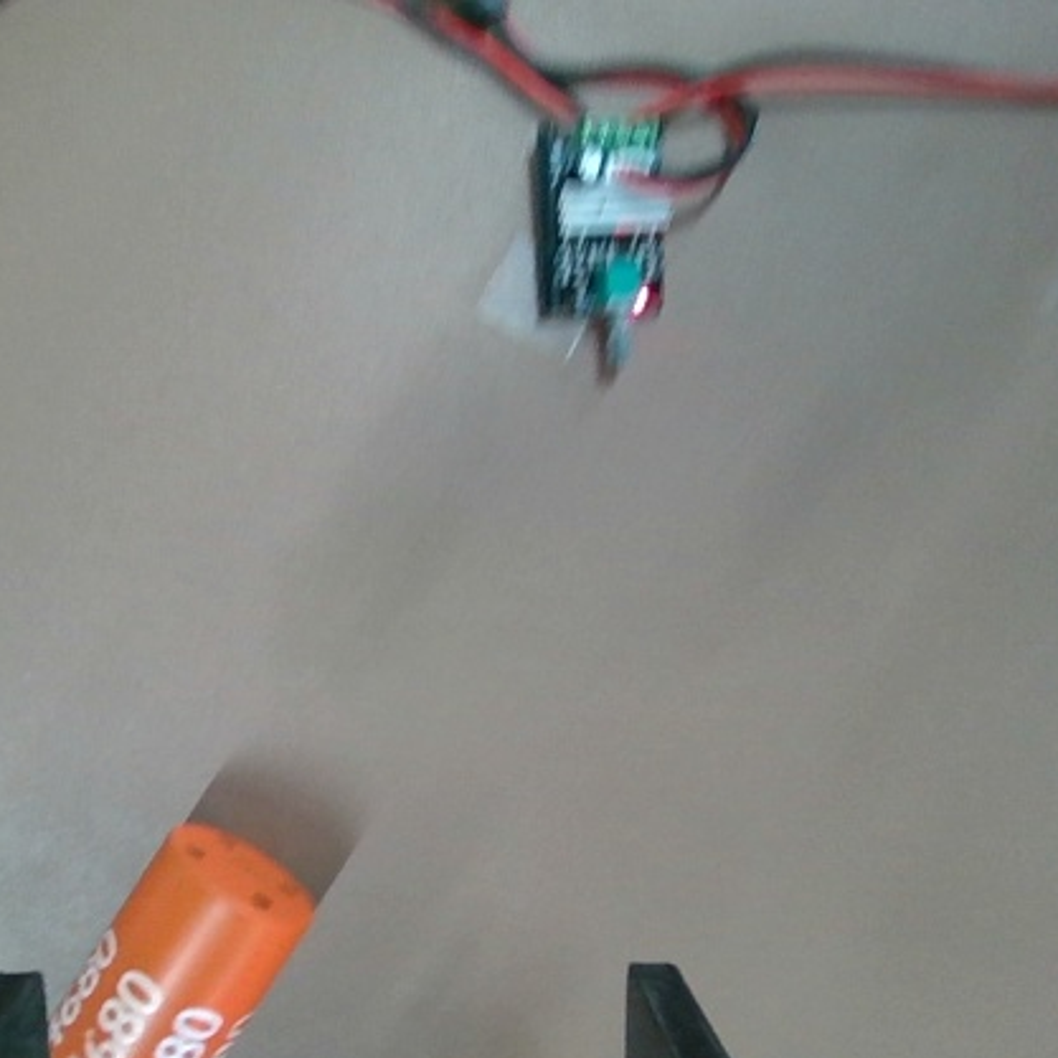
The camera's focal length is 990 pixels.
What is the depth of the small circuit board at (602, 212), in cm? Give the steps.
True span ≈ 5.8 cm
Edge pixels: (602, 117), (602, 341)
Span in the image = 341 - 117 = 224 px
Distance from the camera = focal length · true span / span in the image = 990 · 5.8 / 224 = 25.6 cm
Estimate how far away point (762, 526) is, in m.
0.28
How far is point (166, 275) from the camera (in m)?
0.27
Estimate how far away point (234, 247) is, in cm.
27.0
